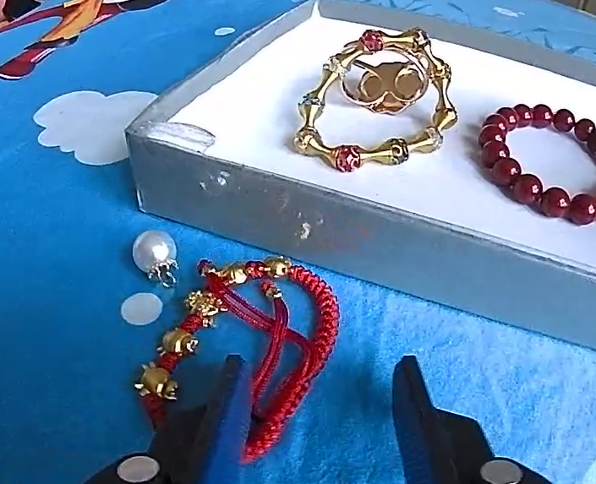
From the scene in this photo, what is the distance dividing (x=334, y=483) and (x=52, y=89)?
24.6 cm

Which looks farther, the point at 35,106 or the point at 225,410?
the point at 35,106

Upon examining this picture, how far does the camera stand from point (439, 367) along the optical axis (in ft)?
0.456

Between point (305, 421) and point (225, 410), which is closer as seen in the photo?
point (225, 410)

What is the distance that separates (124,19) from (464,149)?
10.28 inches

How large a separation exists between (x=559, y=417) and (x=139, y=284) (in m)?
0.131

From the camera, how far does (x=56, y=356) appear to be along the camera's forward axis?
0.137 m

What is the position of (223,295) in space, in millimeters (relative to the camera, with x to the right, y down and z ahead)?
(-22, 16, 155)

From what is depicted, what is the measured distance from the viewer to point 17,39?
12.67 inches

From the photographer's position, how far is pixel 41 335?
0.142 m

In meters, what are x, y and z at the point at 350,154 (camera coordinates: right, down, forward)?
(0.020, -0.033, 0.195)

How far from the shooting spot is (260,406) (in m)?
0.130

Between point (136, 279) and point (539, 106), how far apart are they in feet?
0.654

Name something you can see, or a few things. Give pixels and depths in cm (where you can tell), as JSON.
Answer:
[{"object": "red cord bracelet", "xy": [254, 339]}, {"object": "pearl", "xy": [154, 249], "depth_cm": 15.5}]

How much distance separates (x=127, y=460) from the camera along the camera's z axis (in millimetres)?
77

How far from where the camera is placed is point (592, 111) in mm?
239

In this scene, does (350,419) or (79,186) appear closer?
(350,419)

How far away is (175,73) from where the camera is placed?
0.267 m
